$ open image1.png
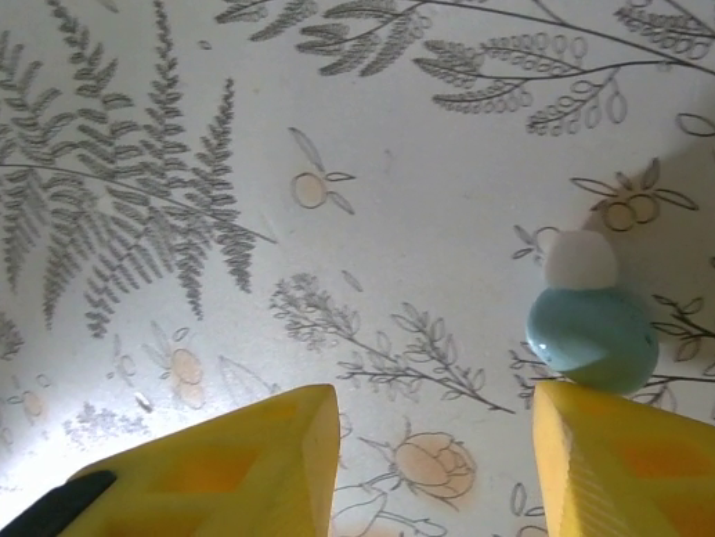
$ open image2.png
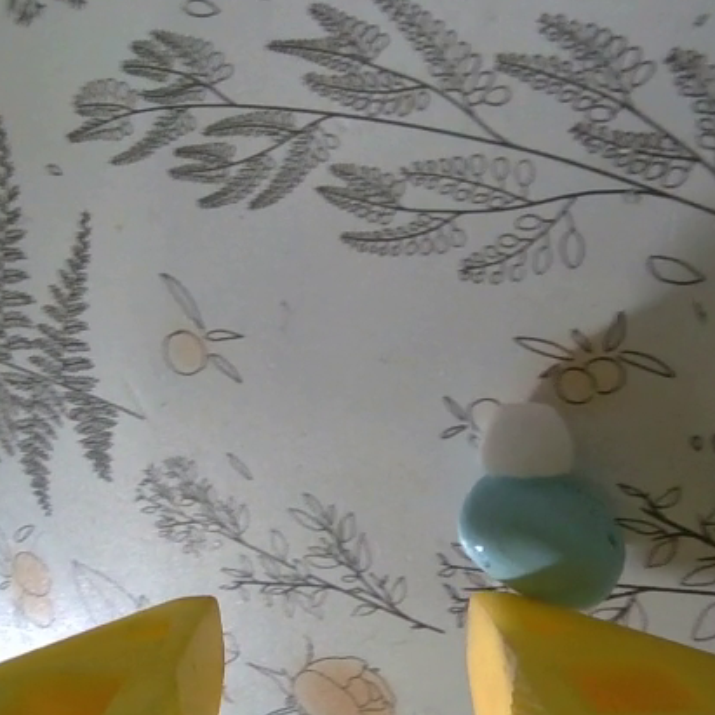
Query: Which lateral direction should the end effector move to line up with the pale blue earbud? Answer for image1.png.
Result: right
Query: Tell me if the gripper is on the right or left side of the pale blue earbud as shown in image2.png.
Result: left
